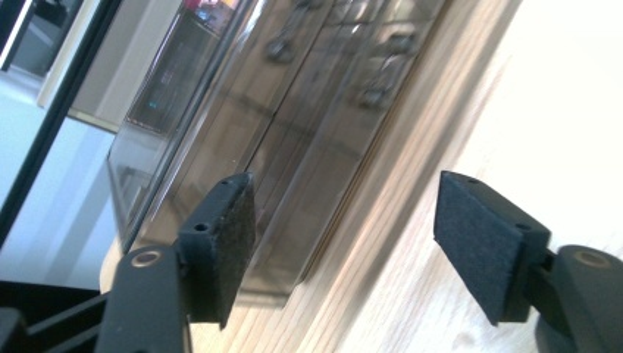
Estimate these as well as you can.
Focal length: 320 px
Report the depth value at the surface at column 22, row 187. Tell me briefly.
The distance between the lens and the surface at column 22, row 187 is 35.2 in.
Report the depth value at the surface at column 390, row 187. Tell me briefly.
The distance between the lens and the surface at column 390, row 187 is 7.0 in.
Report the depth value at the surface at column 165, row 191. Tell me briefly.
The distance between the lens and the surface at column 165, row 191 is 5.1 in.
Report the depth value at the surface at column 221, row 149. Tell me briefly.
The distance between the lens and the surface at column 221, row 149 is 5.4 in.
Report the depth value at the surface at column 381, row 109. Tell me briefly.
The distance between the lens and the surface at column 381, row 109 is 7.2 in.
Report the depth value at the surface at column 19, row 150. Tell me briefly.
The distance between the lens and the surface at column 19, row 150 is 42.0 in.
